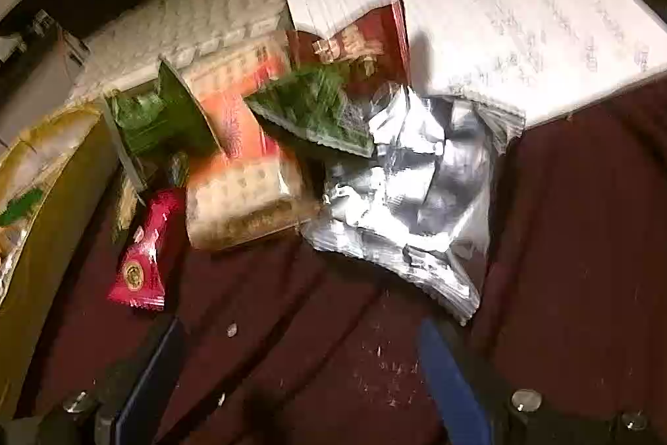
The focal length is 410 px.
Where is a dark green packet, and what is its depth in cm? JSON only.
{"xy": [307, 110], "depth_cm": 14.4}
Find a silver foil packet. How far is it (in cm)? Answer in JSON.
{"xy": [409, 208], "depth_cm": 12.6}
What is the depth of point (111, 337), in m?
0.188
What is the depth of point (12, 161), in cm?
34.7
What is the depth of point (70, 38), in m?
1.024
